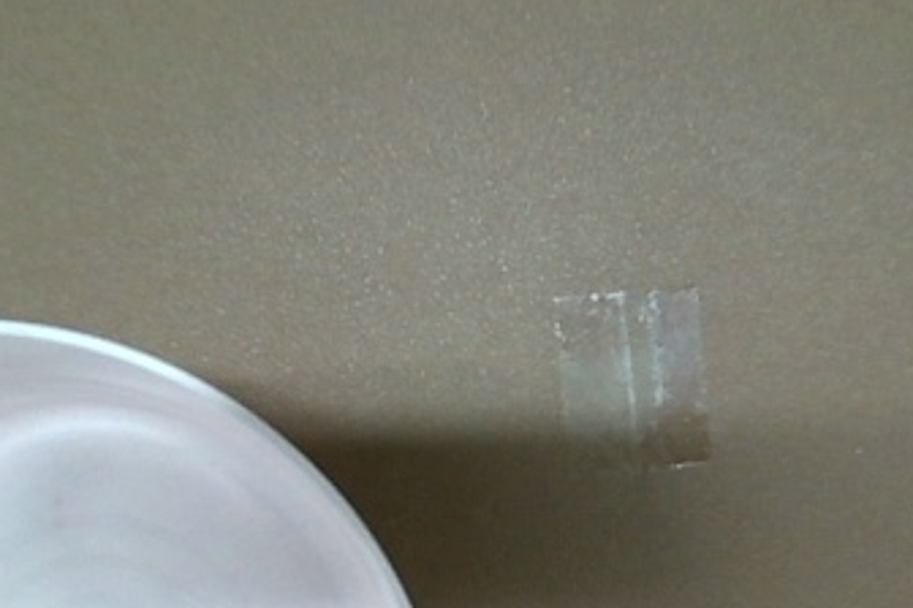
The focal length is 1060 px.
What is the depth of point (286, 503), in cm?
16.5
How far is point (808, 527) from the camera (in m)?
0.17
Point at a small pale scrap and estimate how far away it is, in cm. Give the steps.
Pixel: (634, 384)
Endpoints: (626, 293), (637, 466)
Size in pixels = sqrt((637 - 626)^2 + (466 - 293)^2) = 173 px
Real size ≈ 2.8 cm
Depth = focal length * real size / size in pixels = 1060 * 2.8 / 173 = 17.2 cm
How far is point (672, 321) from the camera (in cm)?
17.1
